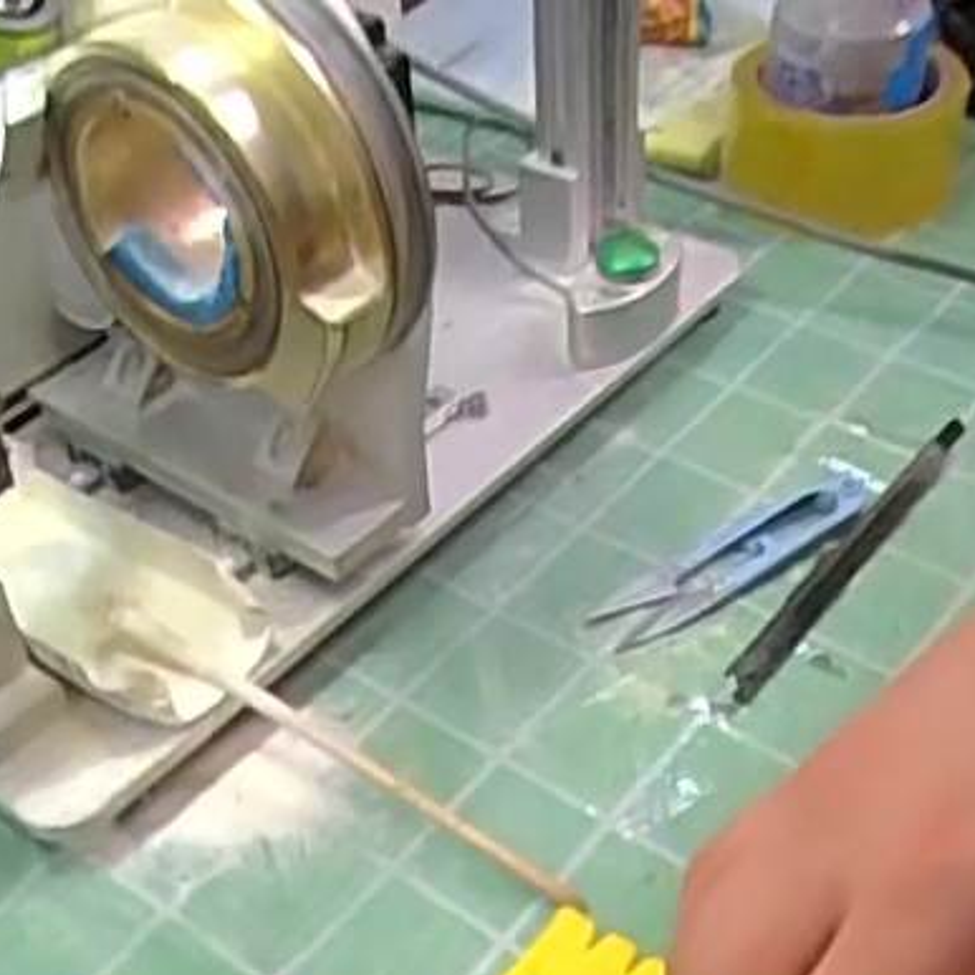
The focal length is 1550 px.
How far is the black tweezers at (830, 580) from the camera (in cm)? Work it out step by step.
Opposite edges: (961, 420), (730, 695)
True size parallel to the image plane: about 11.6 cm
Size in pixels = sqrt((961 - 730)^2 + (695 - 420)^2) = 359 px
Distance = focal length * true size / size in pixels = 1550 * 11.6 / 359 = 50.1 cm
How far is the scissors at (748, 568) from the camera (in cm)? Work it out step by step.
Opposite edges: (614, 645), (873, 483)
True size parallel to the image plane: about 9.8 cm
Size in pixels = sqrt((873 - 614)^2 + (645 - 483)^2) = 305 px
Distance = focal length * true size / size in pixels = 1550 * 9.8 / 305 = 49.8 cm
